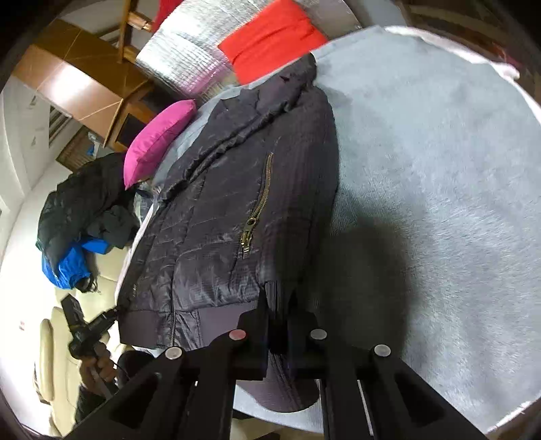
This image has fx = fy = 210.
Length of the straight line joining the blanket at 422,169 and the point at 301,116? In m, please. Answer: 0.168 m.
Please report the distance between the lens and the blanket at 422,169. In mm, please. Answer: 134 mm.
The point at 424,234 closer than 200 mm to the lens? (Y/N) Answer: Y.
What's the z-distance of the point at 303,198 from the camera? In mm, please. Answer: 154 mm.
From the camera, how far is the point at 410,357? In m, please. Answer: 0.094 m.
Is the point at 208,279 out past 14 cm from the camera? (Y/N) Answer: Y.
